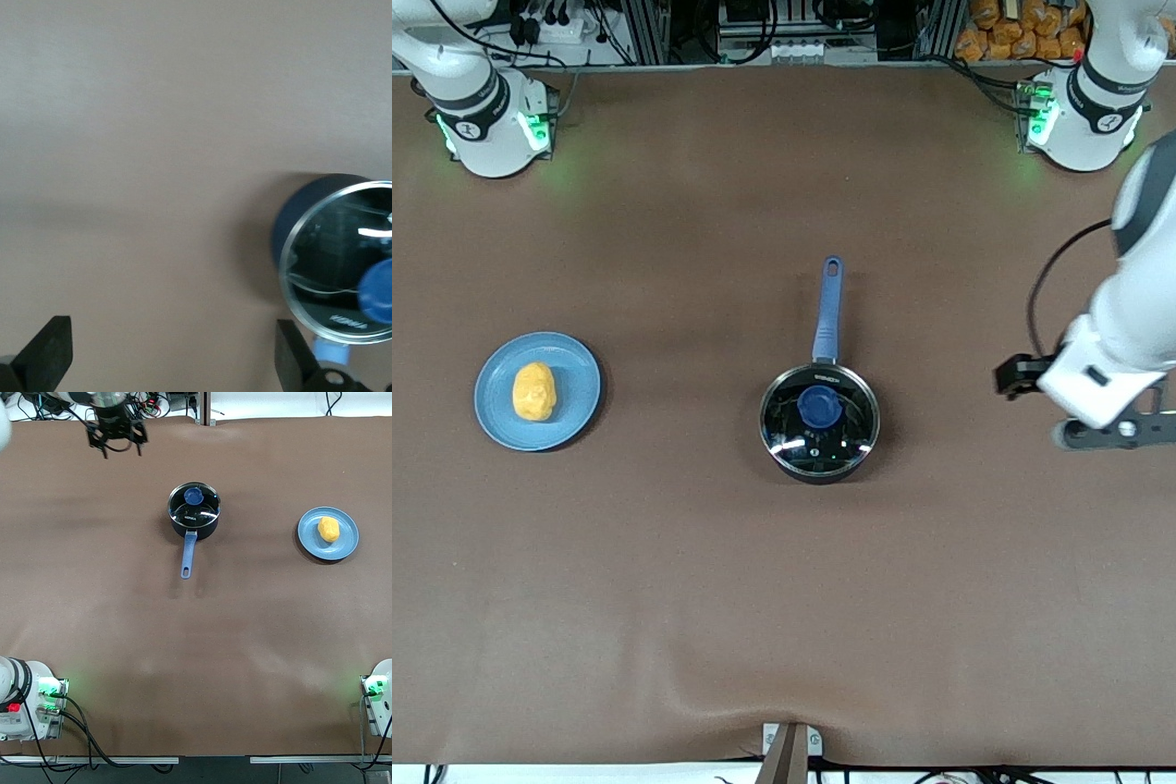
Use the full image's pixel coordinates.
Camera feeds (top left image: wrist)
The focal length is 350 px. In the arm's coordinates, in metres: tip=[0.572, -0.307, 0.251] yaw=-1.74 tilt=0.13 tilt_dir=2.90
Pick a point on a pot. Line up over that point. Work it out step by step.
Pot: pixel (289, 223)
Where the gripper would land: (189, 214)
Gap right in the image ≈ 0.103 m
Gap up in the image ≈ 0.005 m (measured in the arm's xy plane; from this camera angle, the point appears below the landing spot)
Image right, in the arm's axes = (cos(yaw), sin(yaw)) = (cos(-1.74), sin(-1.74)) = (-0.168, -0.986)
Image up, in the arm's axes = (-sin(yaw), cos(yaw)) = (0.986, -0.168)
Move = gap right · image right + gap up · image up = 0.103 · (-0.168, -0.986) + 0.005 · (0.986, -0.168) = (-0.012, -0.102) m
New position = tip + move = (0.572, -0.307) + (-0.012, -0.102) = (0.560, -0.409) m
Length of the move = √((-0.012)² + (-0.102)²) = 0.103 m
Lined up already (within 0.02 m)? 0.103 ≥ 0.02, so no
